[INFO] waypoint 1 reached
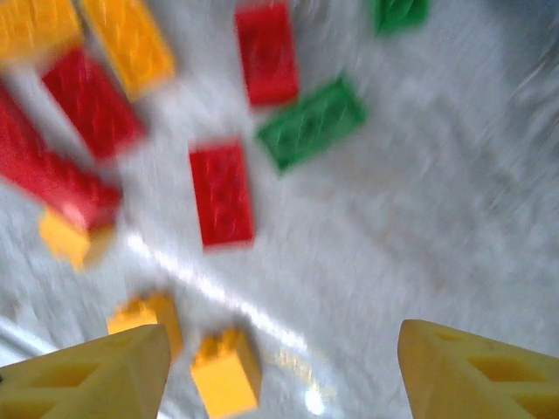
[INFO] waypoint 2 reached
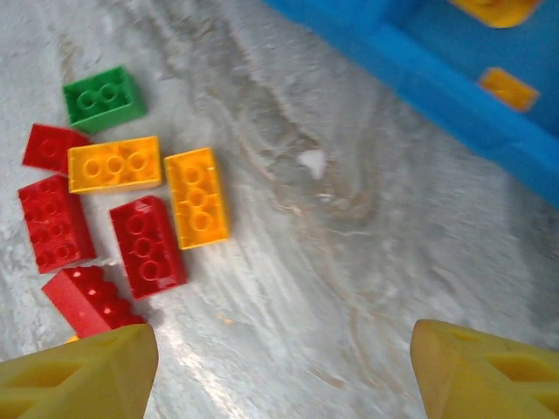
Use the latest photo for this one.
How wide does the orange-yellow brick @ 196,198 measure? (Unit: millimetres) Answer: Roughly 35 millimetres.
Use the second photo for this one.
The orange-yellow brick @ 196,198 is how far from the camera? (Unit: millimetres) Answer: Roughly 230 millimetres.
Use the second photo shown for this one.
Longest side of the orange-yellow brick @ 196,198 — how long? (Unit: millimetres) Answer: Roughly 64 millimetres.
